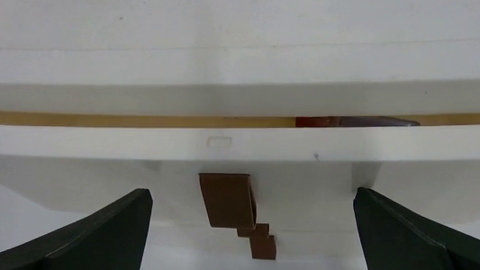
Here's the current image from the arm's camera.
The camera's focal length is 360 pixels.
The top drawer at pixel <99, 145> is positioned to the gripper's left.
